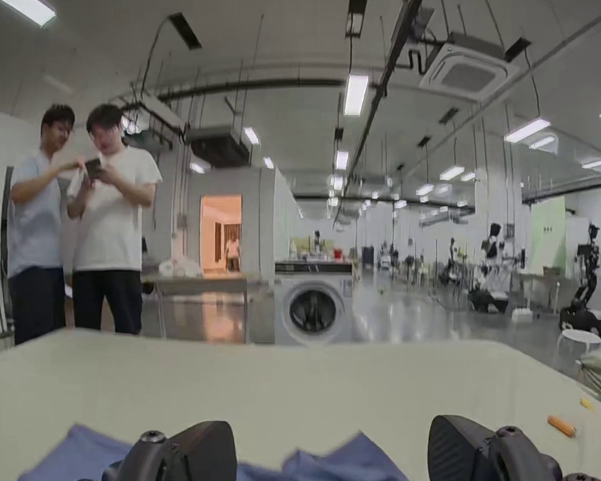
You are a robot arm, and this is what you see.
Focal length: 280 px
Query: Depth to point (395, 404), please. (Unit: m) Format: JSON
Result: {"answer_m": 0.52}
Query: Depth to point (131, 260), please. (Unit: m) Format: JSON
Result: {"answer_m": 1.33}
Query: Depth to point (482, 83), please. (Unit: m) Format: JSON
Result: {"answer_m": 2.86}
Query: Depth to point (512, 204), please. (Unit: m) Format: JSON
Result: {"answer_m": 5.71}
